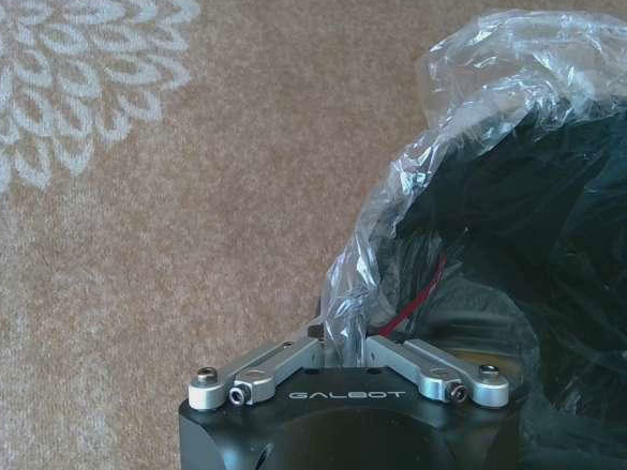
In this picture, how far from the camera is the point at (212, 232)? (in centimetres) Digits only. 44.5
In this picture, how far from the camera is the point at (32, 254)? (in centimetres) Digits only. 40.7
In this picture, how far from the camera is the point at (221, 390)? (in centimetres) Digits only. 13.1
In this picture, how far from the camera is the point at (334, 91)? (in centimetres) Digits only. 51.3
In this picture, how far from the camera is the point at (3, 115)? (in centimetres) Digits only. 43.6
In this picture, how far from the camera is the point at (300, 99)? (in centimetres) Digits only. 50.2
